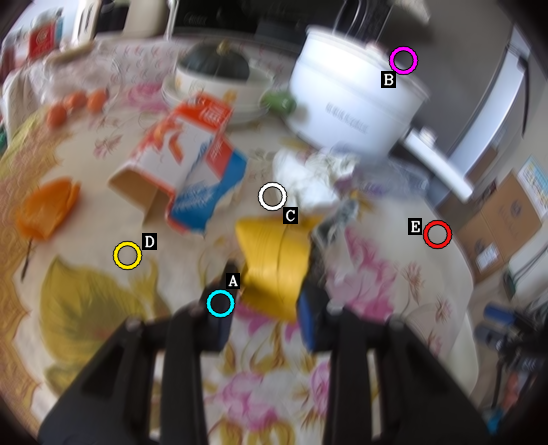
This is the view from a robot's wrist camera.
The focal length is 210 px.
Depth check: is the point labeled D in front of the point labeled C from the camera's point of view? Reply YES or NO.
YES
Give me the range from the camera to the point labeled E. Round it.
29 cm
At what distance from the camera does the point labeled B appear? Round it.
40 cm
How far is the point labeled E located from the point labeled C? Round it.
32 cm
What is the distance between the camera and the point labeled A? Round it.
8 cm
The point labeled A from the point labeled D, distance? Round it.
10 cm
